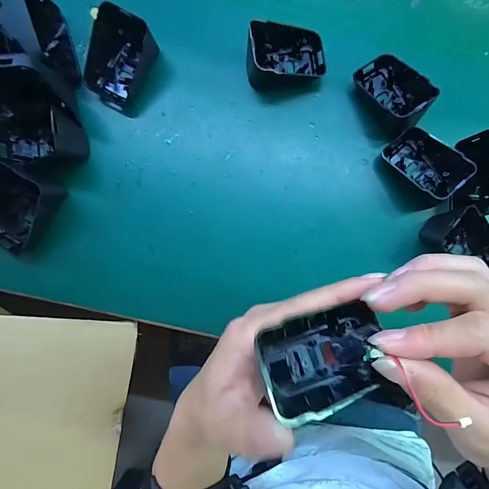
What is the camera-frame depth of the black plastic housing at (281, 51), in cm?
30.1
